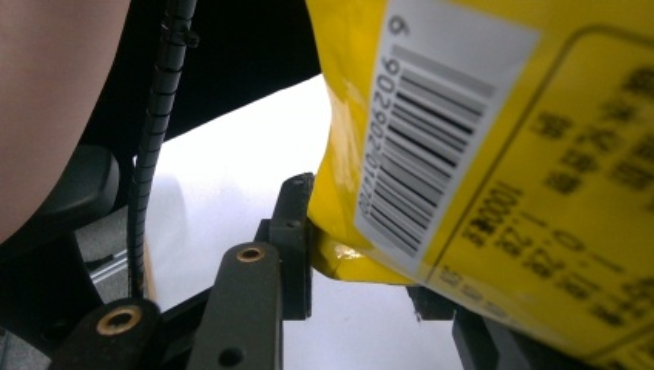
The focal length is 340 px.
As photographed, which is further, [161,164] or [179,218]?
[161,164]

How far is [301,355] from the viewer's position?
188 mm

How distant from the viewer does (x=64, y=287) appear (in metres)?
0.269

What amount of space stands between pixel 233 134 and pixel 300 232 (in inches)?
11.66

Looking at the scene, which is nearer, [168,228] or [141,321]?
[141,321]

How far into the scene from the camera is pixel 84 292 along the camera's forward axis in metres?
0.286

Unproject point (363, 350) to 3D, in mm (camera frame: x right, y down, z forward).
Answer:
(20, 91, 183)

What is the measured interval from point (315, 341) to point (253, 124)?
9.46 inches

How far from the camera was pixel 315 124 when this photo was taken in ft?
1.107

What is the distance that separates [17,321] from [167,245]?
4.78 inches

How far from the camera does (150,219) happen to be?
29.2cm

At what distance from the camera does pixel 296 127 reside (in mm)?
340

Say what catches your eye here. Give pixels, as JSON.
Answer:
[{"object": "bag", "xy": [495, 154]}]

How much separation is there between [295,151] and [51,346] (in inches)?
10.40

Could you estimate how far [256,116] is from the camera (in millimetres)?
370

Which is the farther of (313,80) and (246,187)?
(313,80)

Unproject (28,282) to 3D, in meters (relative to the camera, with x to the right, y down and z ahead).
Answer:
(-0.218, 0.072, 0.244)

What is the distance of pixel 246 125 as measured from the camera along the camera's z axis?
0.362 metres
